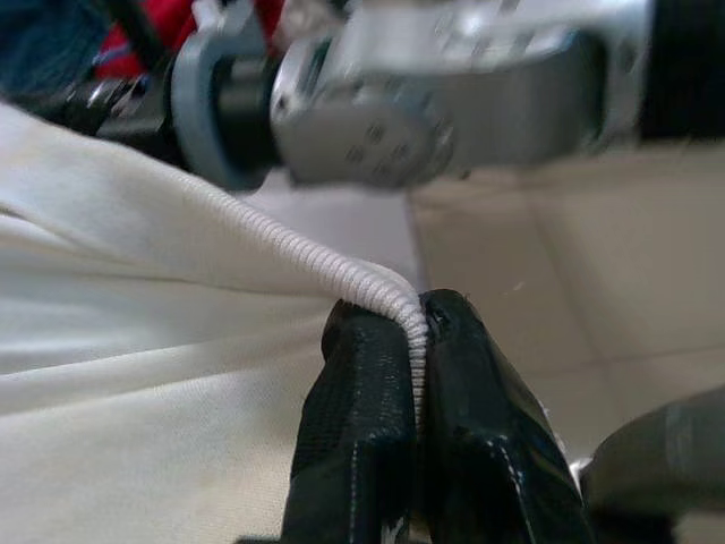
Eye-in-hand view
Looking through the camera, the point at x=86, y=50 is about 44.3 cm away.
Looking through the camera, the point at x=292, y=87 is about 16.0 cm away.
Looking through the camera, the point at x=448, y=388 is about 6.2 cm away.
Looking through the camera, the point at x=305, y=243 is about 8.5 cm away.
